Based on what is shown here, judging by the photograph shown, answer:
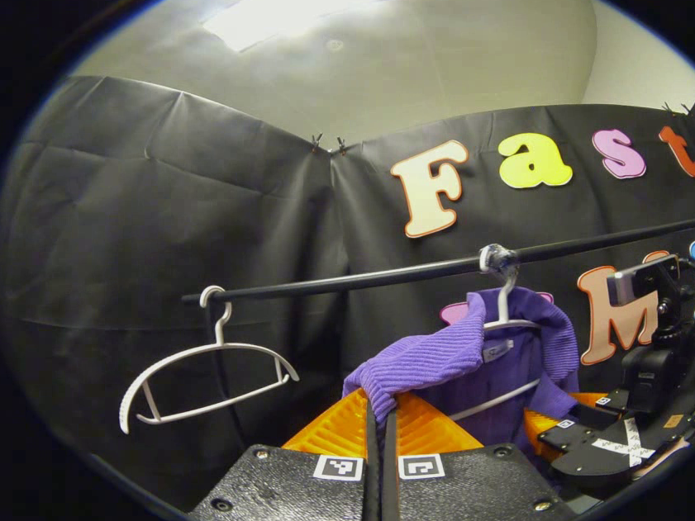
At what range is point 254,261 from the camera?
0.622 metres

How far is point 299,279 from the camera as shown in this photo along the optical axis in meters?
0.725

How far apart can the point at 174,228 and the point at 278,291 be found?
1.148 ft

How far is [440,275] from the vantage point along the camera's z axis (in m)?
0.250

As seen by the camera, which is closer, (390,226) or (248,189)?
(248,189)

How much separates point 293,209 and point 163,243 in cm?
43.2

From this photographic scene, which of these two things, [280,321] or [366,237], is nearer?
[280,321]

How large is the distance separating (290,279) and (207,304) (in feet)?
1.217

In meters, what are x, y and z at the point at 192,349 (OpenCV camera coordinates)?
(-0.198, 0.123, 0.271)

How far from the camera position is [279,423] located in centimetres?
50.0

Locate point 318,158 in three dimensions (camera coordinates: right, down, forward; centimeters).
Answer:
(-12.5, -46.1, 97.7)

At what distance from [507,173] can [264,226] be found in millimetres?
712

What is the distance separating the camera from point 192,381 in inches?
15.72

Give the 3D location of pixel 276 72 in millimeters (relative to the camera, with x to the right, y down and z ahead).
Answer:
(-639, -1693, 1540)

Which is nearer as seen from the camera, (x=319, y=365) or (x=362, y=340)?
(x=319, y=365)

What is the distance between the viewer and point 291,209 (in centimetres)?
78.1

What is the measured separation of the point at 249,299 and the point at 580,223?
0.765 meters

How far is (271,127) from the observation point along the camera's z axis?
78.7 cm

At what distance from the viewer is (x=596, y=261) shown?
433 mm

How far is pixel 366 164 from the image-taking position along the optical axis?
0.961 m

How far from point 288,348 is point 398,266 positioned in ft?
1.380
